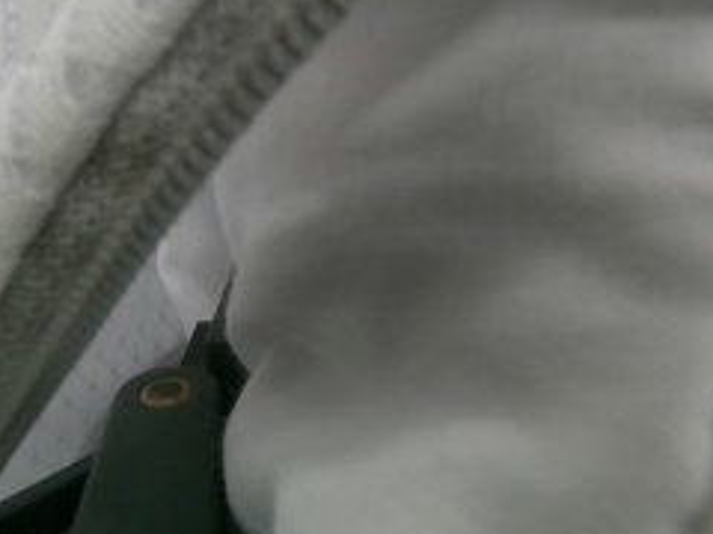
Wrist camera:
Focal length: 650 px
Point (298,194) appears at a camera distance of 7.2 centimetres.
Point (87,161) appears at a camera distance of 7.3 centimetres.
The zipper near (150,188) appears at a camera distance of 7.6 centimetres.
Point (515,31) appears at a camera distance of 6.1 centimetres.
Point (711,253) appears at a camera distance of 5.7 centimetres.
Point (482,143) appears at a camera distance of 6.3 centimetres.
